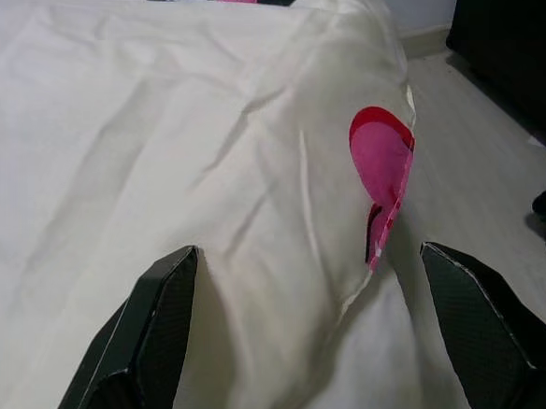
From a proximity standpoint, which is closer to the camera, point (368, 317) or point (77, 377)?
point (77, 377)

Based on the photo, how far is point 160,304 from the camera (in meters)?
0.08

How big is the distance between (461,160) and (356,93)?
2.410ft

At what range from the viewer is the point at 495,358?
0.07 m

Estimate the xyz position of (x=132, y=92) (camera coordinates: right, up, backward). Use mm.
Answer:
(-57, 45, -153)

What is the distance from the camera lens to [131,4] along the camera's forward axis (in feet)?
0.63

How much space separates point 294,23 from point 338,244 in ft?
0.37

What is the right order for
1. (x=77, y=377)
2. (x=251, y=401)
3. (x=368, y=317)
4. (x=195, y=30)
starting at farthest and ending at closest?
(x=195, y=30)
(x=368, y=317)
(x=251, y=401)
(x=77, y=377)

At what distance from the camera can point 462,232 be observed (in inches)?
27.44

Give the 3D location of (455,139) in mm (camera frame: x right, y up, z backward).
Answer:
(403, 144, -836)

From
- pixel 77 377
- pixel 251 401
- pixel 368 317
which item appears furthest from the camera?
pixel 368 317

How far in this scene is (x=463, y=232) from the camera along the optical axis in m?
0.70

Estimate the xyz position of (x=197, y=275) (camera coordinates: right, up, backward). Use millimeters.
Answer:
(-22, -21, -112)

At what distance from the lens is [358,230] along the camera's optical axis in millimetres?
143

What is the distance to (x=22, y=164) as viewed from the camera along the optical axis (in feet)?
0.45

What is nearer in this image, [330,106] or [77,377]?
[77,377]

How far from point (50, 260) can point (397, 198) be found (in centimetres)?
13.0

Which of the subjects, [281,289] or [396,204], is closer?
[281,289]

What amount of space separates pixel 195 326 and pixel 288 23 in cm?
14.5

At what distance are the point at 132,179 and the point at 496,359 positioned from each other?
0.12 meters

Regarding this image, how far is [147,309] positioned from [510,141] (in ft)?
3.05

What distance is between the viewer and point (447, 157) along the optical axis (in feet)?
2.67

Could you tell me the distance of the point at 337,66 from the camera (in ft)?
0.57
